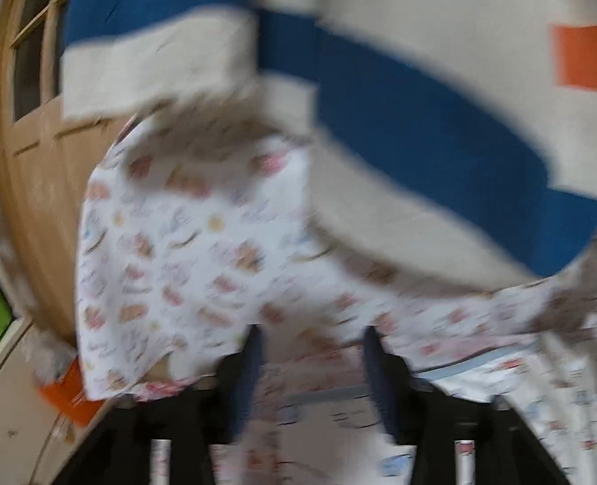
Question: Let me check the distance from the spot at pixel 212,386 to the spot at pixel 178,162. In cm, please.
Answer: 21.8 cm

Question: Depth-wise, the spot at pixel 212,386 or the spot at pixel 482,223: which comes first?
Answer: The spot at pixel 212,386

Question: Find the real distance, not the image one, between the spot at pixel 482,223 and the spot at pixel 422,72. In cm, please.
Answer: 8.7 cm

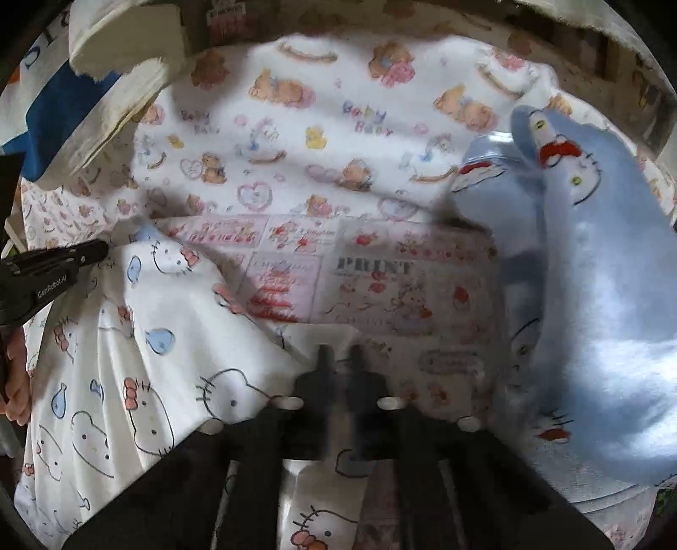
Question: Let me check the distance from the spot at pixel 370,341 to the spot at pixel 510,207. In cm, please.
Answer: 10.1 cm

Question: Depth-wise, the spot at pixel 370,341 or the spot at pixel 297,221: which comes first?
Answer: The spot at pixel 370,341

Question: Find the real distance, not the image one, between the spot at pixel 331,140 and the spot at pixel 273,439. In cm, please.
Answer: 18.0 cm

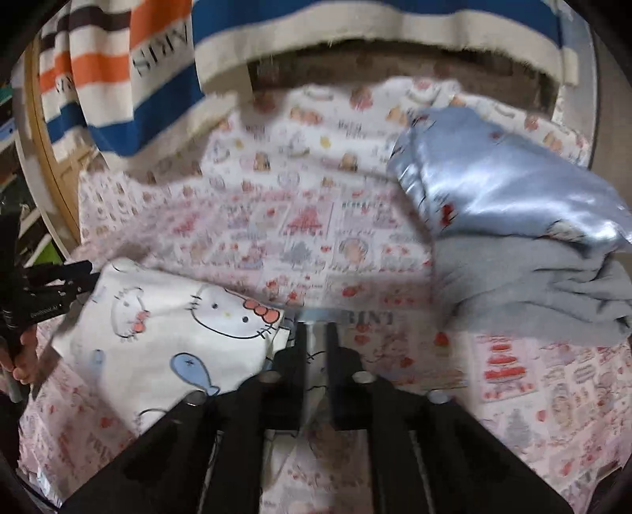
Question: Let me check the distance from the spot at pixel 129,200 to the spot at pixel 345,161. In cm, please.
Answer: 49.0 cm

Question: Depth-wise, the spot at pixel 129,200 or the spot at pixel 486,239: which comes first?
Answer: The spot at pixel 486,239

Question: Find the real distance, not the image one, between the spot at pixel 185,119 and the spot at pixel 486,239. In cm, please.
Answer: 38.4 cm

